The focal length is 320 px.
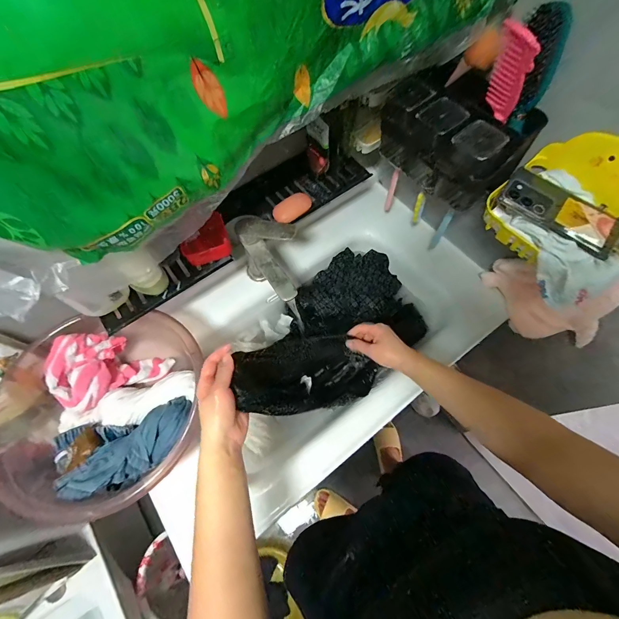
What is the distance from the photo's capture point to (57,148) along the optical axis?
0.256m

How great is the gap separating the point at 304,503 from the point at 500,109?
4.309ft

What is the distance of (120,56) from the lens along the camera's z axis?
0.833ft

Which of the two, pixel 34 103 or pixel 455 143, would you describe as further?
pixel 455 143

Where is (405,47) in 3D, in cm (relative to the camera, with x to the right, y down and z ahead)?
(12.0, -32.7, 39.5)

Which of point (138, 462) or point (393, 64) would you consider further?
point (138, 462)

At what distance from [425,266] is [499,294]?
0.548 feet

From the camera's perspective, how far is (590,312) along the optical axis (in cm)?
57.0

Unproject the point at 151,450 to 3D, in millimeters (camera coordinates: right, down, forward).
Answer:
(-264, 236, 530)

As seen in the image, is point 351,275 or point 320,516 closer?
point 351,275

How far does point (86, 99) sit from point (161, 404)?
470 mm

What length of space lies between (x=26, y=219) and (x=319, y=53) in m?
0.351

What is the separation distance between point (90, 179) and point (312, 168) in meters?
0.435

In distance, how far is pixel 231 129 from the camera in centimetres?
34.5

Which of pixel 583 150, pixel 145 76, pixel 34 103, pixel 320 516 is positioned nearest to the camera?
pixel 34 103

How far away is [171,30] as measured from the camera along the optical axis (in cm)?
26.3

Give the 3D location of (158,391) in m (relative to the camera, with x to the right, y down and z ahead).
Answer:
(-0.276, 0.151, 0.582)

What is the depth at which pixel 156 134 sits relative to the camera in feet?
0.987

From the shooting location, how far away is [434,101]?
49.0 cm

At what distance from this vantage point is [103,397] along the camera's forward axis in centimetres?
58.1

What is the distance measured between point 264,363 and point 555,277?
441mm

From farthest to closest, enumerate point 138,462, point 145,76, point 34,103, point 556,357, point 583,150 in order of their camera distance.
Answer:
point 556,357, point 138,462, point 583,150, point 145,76, point 34,103

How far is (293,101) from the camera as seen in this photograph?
0.393 metres
